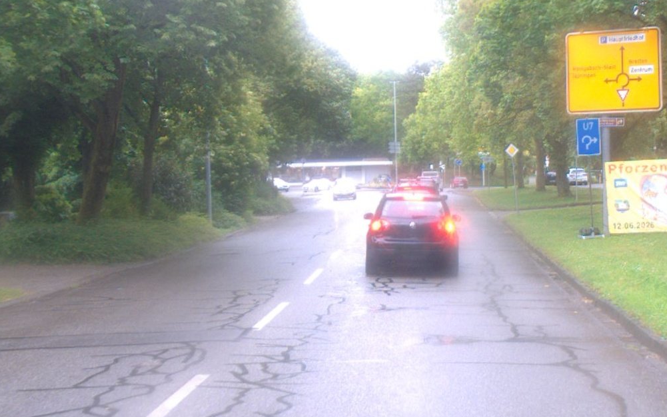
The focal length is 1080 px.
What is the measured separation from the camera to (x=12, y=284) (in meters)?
20.2

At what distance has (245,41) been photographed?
21.3 metres

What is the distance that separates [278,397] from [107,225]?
73.2 ft

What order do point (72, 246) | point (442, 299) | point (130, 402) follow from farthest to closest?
point (72, 246), point (442, 299), point (130, 402)

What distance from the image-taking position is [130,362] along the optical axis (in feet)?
34.2

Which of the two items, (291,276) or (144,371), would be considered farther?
(291,276)

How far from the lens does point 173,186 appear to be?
126 ft

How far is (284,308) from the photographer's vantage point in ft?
47.8

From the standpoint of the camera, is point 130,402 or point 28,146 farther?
point 28,146

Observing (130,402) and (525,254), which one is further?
(525,254)

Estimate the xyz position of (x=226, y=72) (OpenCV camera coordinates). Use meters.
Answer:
(-3.10, -3.80, 31.94)

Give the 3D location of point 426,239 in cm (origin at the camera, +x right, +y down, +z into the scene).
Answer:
(167, 53, 1928)

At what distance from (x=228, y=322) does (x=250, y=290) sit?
4.20 metres

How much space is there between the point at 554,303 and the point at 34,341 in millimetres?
7033

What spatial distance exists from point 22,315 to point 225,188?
2948cm

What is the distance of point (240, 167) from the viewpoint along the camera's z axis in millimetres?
44285

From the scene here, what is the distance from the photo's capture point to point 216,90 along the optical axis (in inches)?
1289

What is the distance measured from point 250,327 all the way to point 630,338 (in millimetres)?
4306

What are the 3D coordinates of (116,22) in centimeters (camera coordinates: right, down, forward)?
(-405, -332, 2070)

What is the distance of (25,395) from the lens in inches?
346

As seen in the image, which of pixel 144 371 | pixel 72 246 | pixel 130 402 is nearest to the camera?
pixel 130 402

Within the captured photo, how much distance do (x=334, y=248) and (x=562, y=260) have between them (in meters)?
8.26

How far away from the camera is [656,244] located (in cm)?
2225
